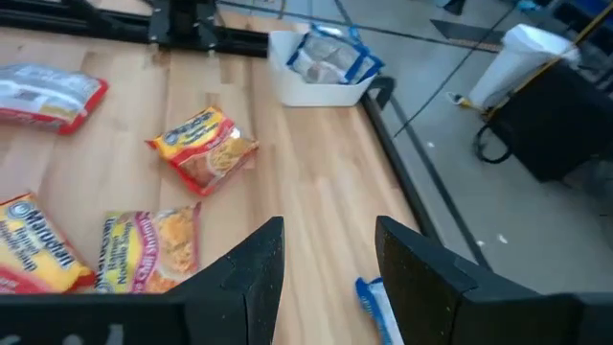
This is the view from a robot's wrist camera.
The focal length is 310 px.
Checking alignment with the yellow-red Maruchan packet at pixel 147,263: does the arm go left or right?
The yellow-red Maruchan packet at pixel 147,263 is positioned to the gripper's left.

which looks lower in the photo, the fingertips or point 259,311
In the photo, point 259,311 appears lower than the fingertips.

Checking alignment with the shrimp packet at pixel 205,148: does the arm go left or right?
The shrimp packet at pixel 205,148 is positioned to the gripper's left.

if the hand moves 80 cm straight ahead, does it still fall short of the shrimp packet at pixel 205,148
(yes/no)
No

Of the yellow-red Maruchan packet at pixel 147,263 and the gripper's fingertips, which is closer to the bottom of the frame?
The yellow-red Maruchan packet at pixel 147,263 is closer to the bottom edge than the gripper's fingertips.

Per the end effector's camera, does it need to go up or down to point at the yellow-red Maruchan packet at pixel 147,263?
In the gripper's camera frame, the direction toward the yellow-red Maruchan packet at pixel 147,263 is down.

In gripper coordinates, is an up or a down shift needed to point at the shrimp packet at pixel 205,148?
In the gripper's frame, pointing straight at the shrimp packet at pixel 205,148 requires the gripper to move down.

